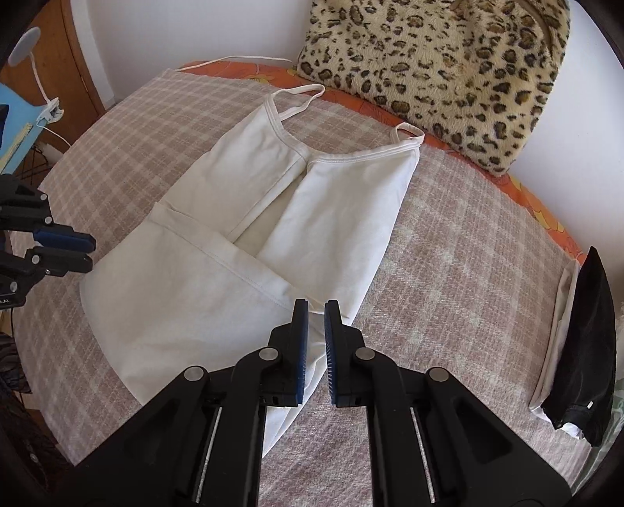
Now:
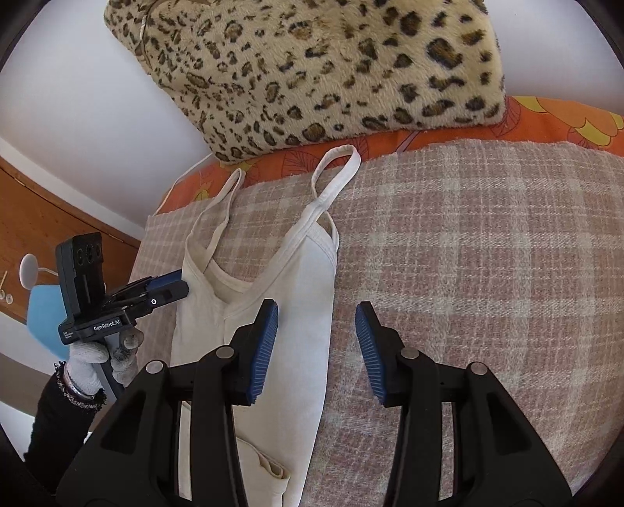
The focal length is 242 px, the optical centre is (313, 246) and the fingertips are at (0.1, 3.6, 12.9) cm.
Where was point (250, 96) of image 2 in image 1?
[382, 56]
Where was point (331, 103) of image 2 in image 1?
[427, 102]
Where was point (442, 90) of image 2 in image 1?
[485, 143]
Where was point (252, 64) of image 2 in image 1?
[406, 45]
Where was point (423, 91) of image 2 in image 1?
[477, 136]
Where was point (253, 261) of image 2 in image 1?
[328, 144]
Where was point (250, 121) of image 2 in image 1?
[363, 67]
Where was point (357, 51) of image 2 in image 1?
[464, 95]
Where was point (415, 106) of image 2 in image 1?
[468, 139]
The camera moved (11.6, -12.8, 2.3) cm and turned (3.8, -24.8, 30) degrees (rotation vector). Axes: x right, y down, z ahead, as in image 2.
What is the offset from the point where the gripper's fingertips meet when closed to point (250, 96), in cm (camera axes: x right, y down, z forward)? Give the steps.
In image 1: (382, 56)
Lens distortion: significant, but it mostly cancels in the depth
With the camera's turn undone = (382, 56) rotated by (-3.8, 24.8, -30) degrees = (383, 20)
Parallax in x = 383 - 250 = 133 px
Pixels from centre = 383 - 313 = 70 px
Depth = (focal length * move right - pixels from centre * move ahead) / parallax = (242 * 11.6 - 70 * 2.3) / 133 = (2807.2 - 161) / 133 = 2646.2 / 133 = 19.9 cm
Right of the camera ≈ -6.3 cm
Down from the camera ≈ -14.8 cm
From the fingertips = (right, down, depth) - fingertips = (-6.3, -14.8, 19.9) - (0.1, 3.6, 12.9) = (-6.4, -18.4, 7.0) cm
Would closing now pinch that exact spot? no
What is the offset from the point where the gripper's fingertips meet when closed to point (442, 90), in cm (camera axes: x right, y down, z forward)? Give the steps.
In image 1: (485, 143)
Lens distortion: too large to triangulate
Depth by eye ≈ 12.6 cm
Right of the camera ≈ 9.0 cm
Down from the camera ≈ -11.0 cm
From the fingertips = (right, down, depth) - fingertips = (9.0, -11.0, 12.6) - (0.1, 3.6, 12.9) = (8.9, -14.6, -0.3) cm
Would closing now pinch that exact spot? no
